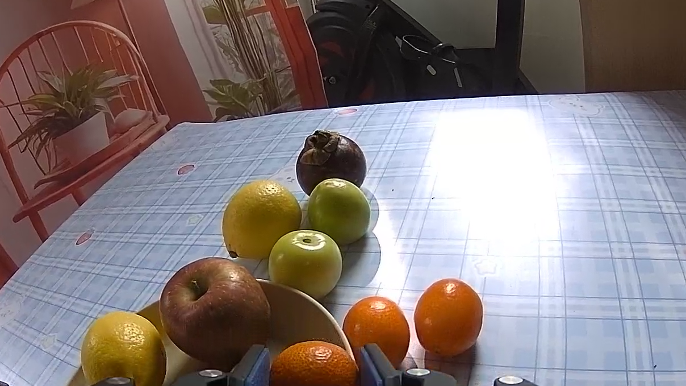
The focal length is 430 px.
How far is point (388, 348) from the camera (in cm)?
20.6
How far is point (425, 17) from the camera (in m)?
1.258
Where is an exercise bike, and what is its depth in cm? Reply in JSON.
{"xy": [375, 55], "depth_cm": 115.7}
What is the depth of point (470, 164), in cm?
35.4
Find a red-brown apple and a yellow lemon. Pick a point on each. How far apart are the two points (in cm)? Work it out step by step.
Red-brown apple: pixel (214, 309), depth ≈ 21.8 cm
Yellow lemon: pixel (262, 211), depth ≈ 30.4 cm
Gap in the image plane ≈ 6.1 cm
Depth gap = 30.4 − 21.8 = 8.6 cm
Straight-line distance = √(gap in the image plane² + depth gap²) = √(6.1² + 8.6²) = 10.5 cm
